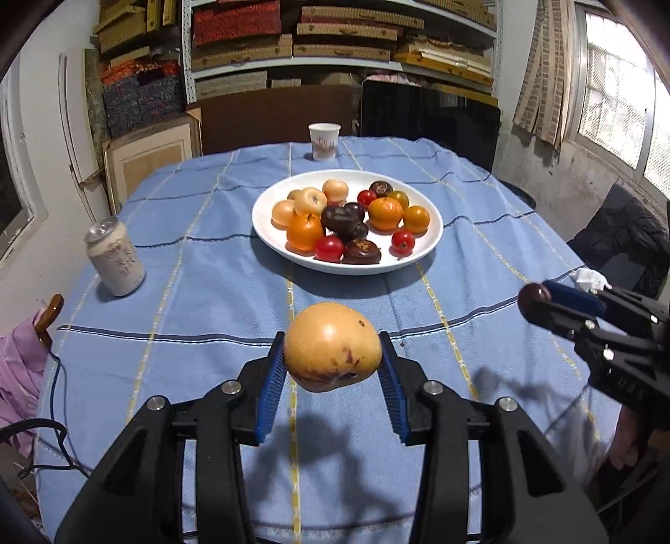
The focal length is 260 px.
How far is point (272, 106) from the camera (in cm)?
111.7
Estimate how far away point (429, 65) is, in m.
1.023
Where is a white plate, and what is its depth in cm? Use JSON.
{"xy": [268, 237], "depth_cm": 29.8}
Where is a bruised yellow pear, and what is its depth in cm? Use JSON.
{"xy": [333, 346], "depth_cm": 9.3}
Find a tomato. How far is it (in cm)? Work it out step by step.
Location: (329, 248)
Edge pixels: (315, 246), (343, 251)
Span in the image = √((343 - 315)² + (251 - 246)²) = 28 px
True span ≈ 3.1 cm
Distance from the camera = focal length · true span / span in the image = 260 · 3.1 / 28 = 28.8 cm
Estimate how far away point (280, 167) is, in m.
0.538
